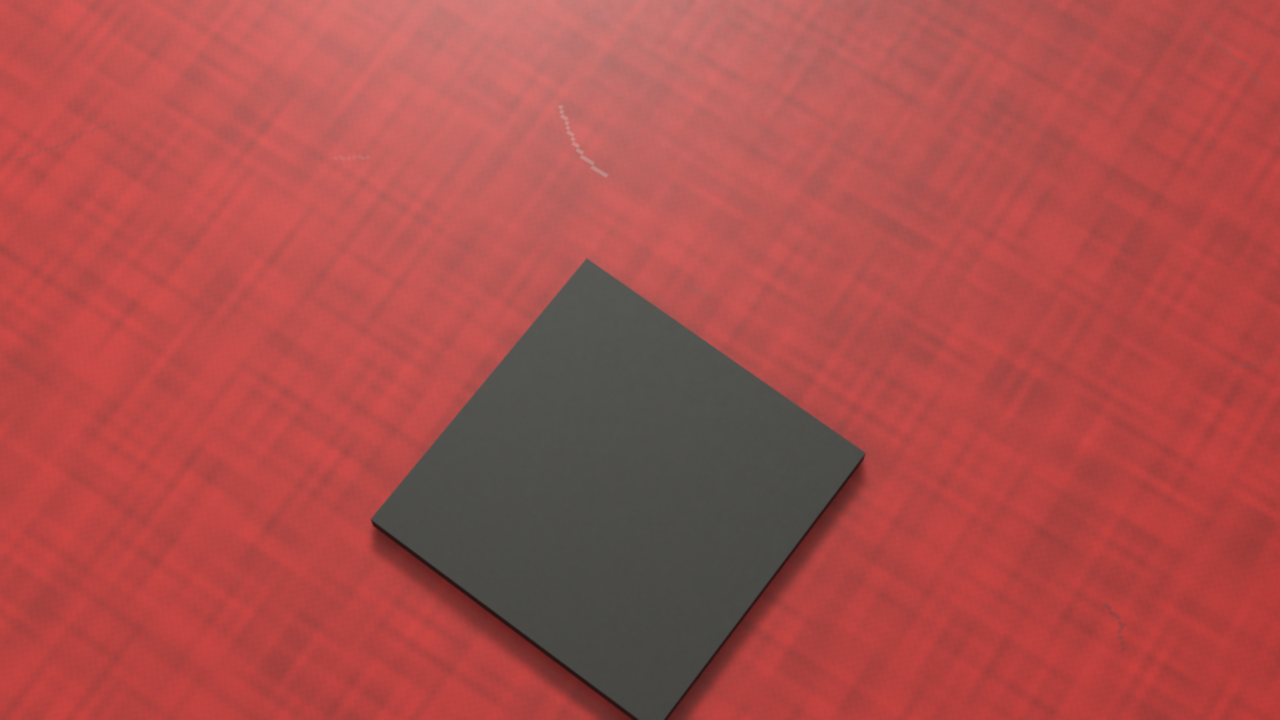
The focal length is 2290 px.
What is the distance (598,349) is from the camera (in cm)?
37.7

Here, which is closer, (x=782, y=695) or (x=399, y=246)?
(x=782, y=695)

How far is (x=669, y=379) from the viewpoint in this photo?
37.5 centimetres

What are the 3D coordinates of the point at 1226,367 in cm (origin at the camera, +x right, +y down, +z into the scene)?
(9.7, 0.1, 38.0)

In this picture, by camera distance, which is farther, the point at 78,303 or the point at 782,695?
the point at 78,303

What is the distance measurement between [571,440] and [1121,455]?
0.090 m

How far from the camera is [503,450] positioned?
37.1 centimetres

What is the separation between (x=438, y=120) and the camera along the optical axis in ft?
1.299

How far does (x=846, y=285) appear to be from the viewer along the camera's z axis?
385 mm

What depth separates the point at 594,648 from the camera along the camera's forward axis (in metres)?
0.359

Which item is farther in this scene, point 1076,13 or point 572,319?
point 1076,13

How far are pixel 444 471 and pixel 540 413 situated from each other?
0.018 metres

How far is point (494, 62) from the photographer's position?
1.312ft

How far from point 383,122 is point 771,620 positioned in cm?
11.0

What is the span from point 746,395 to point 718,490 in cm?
1.7

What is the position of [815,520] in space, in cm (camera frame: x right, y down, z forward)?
(2.8, 2.6, 36.8)

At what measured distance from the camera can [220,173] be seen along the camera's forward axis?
1.287ft
